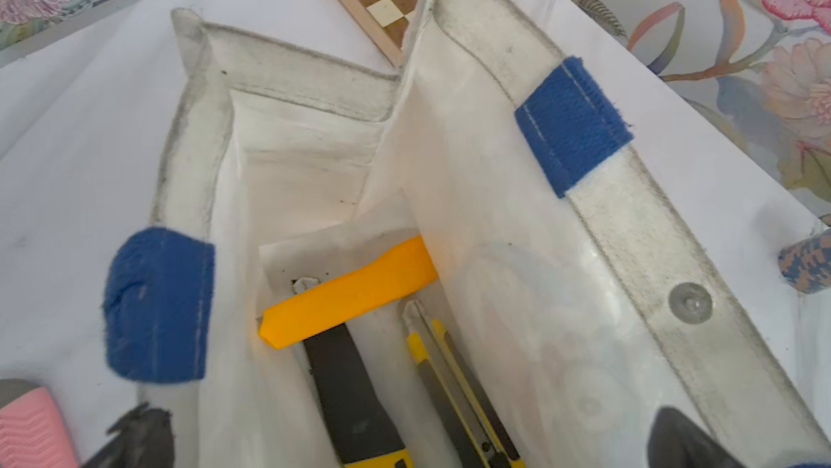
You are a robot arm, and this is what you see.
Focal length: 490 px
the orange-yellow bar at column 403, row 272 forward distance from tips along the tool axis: 22 cm
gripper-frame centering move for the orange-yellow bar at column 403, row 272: 1 cm to the left / 13 cm down
